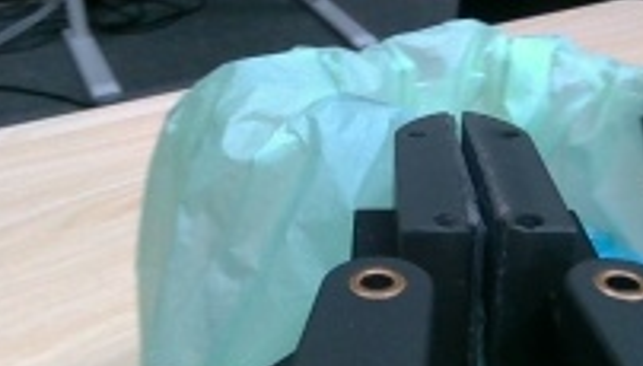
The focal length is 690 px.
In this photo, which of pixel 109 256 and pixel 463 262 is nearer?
pixel 463 262

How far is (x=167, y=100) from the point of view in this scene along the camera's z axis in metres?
0.499

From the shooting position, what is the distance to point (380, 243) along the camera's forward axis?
0.290 feet

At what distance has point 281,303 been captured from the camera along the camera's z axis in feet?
0.388

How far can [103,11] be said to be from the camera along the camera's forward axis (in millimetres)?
2220

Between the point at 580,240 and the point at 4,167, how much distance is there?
416 millimetres

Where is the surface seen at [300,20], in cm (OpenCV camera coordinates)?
(-6.4, -52.6, 222.2)

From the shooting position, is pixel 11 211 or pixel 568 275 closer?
pixel 568 275

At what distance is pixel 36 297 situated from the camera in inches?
13.80

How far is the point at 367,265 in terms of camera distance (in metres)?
0.074

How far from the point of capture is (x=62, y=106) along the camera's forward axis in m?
1.772

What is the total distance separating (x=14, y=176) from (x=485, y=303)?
0.397 meters

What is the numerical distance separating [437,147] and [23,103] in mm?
1848

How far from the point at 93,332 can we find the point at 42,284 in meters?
0.044

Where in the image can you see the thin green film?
[262, 173]

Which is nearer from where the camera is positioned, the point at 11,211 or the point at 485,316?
the point at 485,316

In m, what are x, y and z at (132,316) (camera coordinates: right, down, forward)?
(-0.087, 0.062, 0.341)

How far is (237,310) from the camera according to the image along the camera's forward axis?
0.405ft
